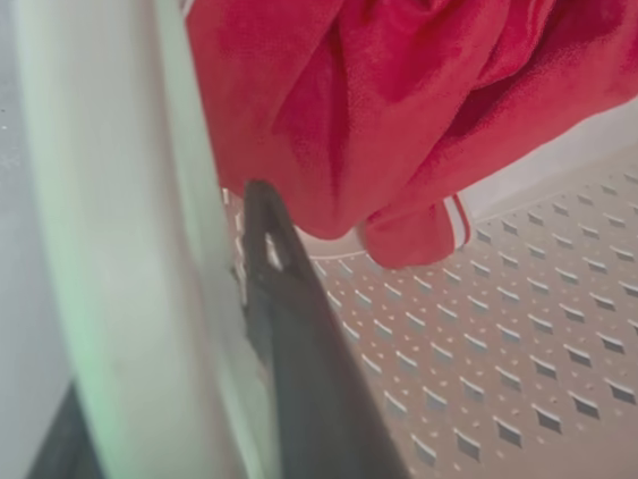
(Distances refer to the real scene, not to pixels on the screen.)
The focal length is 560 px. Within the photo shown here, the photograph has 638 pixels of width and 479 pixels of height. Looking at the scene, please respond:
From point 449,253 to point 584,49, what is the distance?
106 mm

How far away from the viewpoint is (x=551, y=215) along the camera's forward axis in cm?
27.8

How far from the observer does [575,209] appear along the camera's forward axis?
27.8 cm

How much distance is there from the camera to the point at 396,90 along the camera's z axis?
0.575ft

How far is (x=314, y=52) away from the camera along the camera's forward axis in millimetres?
176

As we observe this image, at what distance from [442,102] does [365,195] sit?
0.138 feet

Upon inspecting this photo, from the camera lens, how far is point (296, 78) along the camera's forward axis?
178mm

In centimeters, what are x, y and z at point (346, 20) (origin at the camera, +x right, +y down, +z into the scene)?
(0.9, -6.8, 17.1)

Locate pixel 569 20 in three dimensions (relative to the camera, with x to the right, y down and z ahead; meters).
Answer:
(0.082, -0.071, 0.186)

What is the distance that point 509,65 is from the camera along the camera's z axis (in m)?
0.182

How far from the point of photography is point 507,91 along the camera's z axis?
0.643 ft

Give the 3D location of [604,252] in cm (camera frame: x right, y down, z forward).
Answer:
(11.7, 0.4, 25.0)

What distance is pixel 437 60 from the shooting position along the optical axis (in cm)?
17.1

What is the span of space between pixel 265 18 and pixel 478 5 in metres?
0.063

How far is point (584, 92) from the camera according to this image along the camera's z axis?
193 mm
